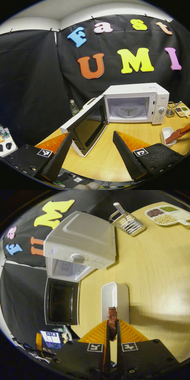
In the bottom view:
Estimate the distance between the camera and the food @ 112,316. Give it in centimetres. Number only.
12.3
From the camera, how far is the spot at 112,282 in centimetres? Number only.
19.6
does the spot at 58,335 exceed 300 cm in distance from the camera
Reply YES or NO.
NO
Depth estimate for the spot at 127,331, please. Give it in centimetres. Number only.
9.1
How much distance lies between the spot at 161,324 and the food @ 112,316, point to point in centimetres? Number only.
10.1
Along the viewing direction, how far away is the spot at 161,324 in centimetres? Number only.
10.5
